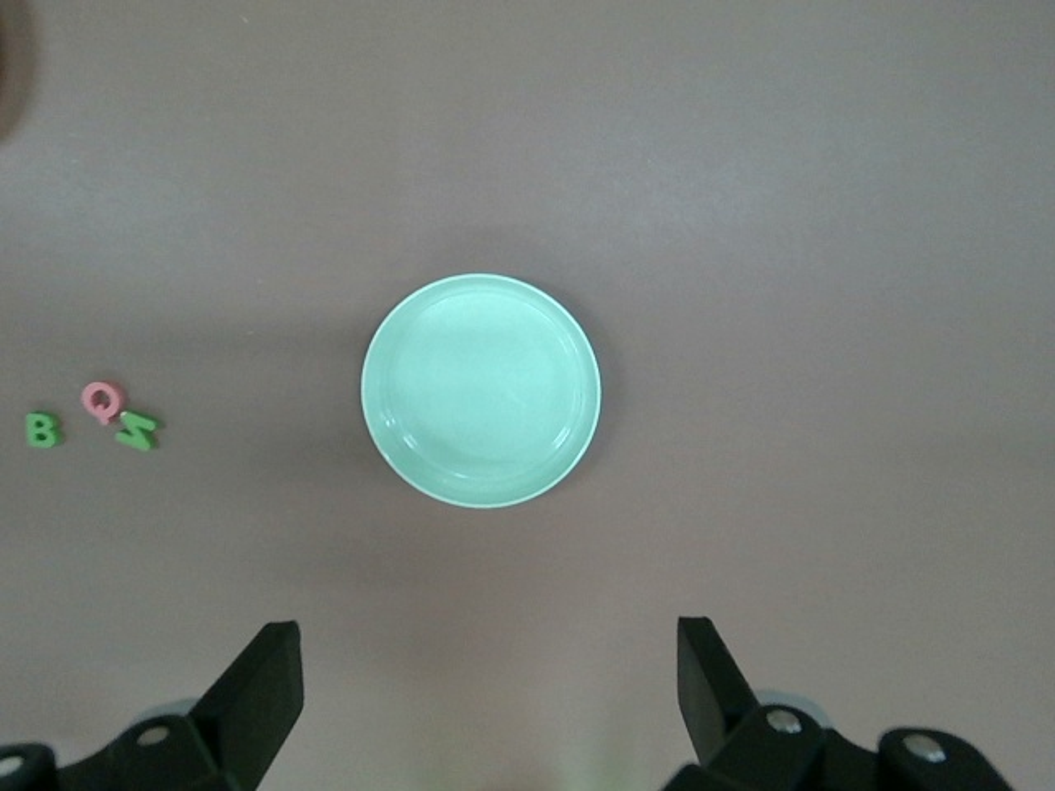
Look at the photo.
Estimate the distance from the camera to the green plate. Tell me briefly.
That's 21.4 inches.
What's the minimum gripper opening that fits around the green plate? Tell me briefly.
Looks like 7.8 inches.
